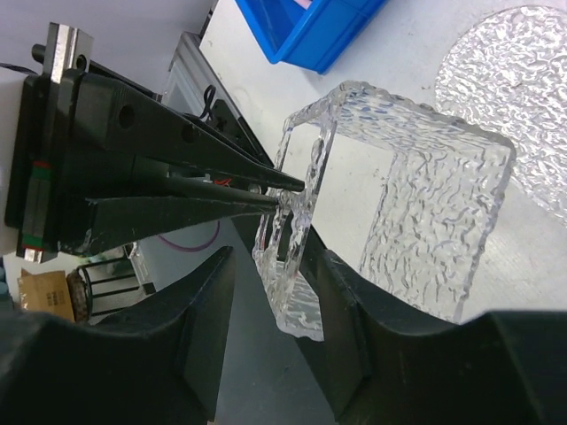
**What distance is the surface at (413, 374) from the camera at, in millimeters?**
50 mm

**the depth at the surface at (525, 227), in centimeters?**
29.5 cm

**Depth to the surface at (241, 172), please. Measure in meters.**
0.167 m

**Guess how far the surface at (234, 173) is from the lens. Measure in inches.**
6.5 in

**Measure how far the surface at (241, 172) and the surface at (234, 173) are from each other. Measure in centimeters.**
0.4 cm

